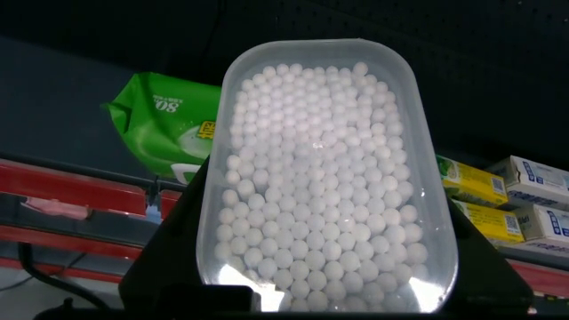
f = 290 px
Distance of the spot at <492, 200> from the lens?
A: 70.4 cm B: 33.8 cm
Answer:
B
If I drew a straight line from the spot at <492, 200> to the spot at <62, 277>, how long would it be?
A: 128.1 cm B: 61.5 cm
Answer:
A
What's the z-distance of the spot at <84, 32> from the camera?
A: 35.7 cm B: 24.9 cm
Answer:
A
please estimate depth for the spot at <478, 54>
A: 29.6 cm B: 46.2 cm
Answer:
B
I want the one farther from the camera, the spot at <62, 277> or the spot at <360, 20>.
A: the spot at <360, 20> B: the spot at <62, 277>
Answer:
B
The spot at <450, 76> and the spot at <47, 138>: which of them is farther from the lens?
A: the spot at <450, 76> B: the spot at <47, 138>
Answer:
A
